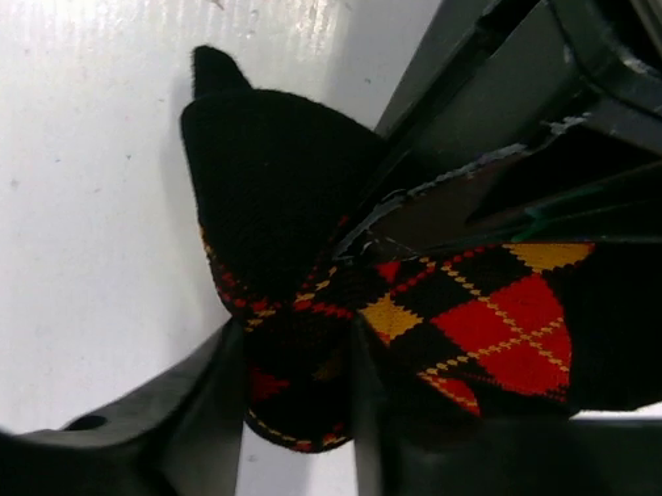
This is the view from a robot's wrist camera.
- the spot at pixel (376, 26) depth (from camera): 15.0 cm
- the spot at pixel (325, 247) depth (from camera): 13.0 cm
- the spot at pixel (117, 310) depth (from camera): 15.4 cm
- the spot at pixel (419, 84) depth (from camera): 11.1 cm
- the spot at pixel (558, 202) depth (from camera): 11.4 cm
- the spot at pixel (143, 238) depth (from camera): 15.0 cm
